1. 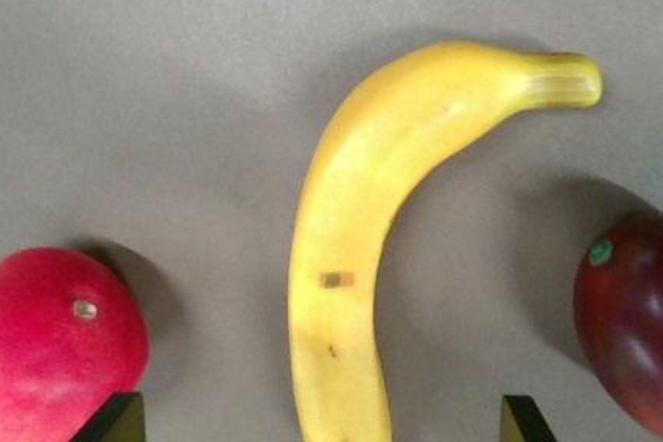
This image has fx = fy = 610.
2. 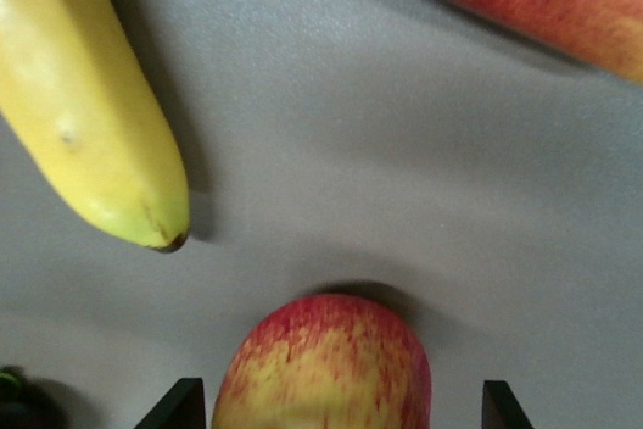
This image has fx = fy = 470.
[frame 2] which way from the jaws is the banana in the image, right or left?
left
